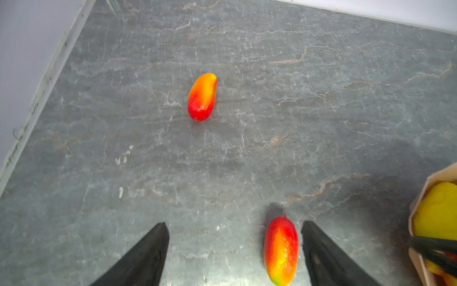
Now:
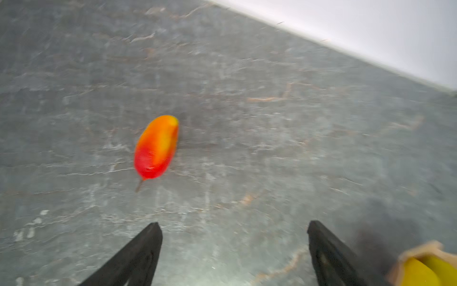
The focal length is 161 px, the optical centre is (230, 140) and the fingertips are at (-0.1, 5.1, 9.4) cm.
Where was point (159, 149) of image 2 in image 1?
[205, 95]
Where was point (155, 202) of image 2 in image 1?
[204, 141]
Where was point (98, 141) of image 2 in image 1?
[160, 100]
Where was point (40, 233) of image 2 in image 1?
[130, 160]
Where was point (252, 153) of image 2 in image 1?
[277, 104]
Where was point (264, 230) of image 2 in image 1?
[293, 163]
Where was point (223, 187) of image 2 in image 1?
[255, 130]
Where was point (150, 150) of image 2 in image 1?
[199, 96]
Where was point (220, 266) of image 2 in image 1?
[258, 188]
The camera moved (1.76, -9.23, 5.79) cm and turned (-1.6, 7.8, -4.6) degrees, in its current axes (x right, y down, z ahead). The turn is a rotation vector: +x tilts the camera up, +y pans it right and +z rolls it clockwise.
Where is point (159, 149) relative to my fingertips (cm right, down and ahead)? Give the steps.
In image 1: (205, 95)
Lens distortion: small, but non-square pixels can throw off triangulation
Depth ≈ 19.9 cm
Right of the camera = (x - centre x) * depth / focal length = (159 - 230) * 19.9 / 161 = -8.8 cm
Down from the camera = (y - centre y) * depth / focal length = (149 - 140) * 19.9 / 161 = 1.1 cm
Offset = (right, down, depth) - fingertips = (-8.8, 1.1, 19.9) - (-0.1, 5.1, 9.4) = (-8.7, -4.0, 10.5) cm
Between the fingers? no
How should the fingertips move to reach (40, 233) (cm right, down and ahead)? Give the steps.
In image 1: (130, 160)
Lens distortion: small
Corrected for the turn = (130, 160) rotated by (1.6, -7.8, 4.6) degrees = (96, 147)
Disparity in y = 147 - 233 = -86 px
Pixels from centre = 147 - 140 = 7 px
Depth = (focal length * move down - pixels from centre * move ahead) / disparity = (161 * (-9.23) - 7 * 5.79) / (-86) = (-1486.03 - 40.53) / (-86) = -1526.56 / (-86) = 17.8 cm
Right of the camera ≈ -21.2 cm
Down from the camera ≈ 9.7 cm
Offset = (right, down, depth) - fingertips = (-21.2, 9.7, 17.8) - (-0.1, 5.1, 9.4) = (-21.1, 4.6, 8.4) cm
Between the fingers? no
